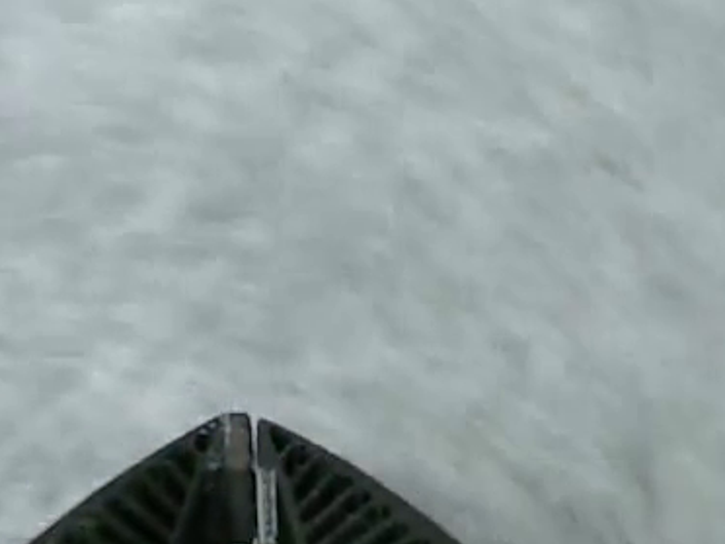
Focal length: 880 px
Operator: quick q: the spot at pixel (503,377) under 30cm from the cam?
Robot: yes
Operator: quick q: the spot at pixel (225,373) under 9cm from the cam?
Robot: no
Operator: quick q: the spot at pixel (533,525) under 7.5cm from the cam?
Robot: no
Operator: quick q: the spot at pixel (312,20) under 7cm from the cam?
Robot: no
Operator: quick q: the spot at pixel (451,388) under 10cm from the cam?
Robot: no
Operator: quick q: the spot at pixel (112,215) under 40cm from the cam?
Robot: yes
